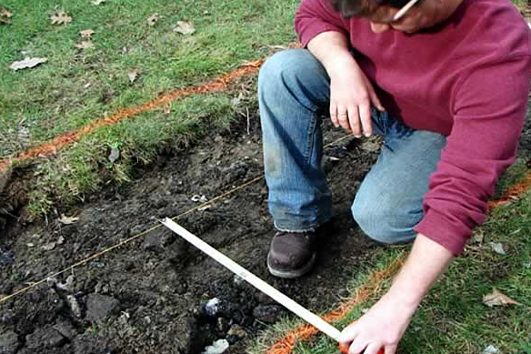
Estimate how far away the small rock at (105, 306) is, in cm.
225.4
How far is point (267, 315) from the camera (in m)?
2.22
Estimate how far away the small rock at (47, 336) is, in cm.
214.1
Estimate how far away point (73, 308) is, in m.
2.27
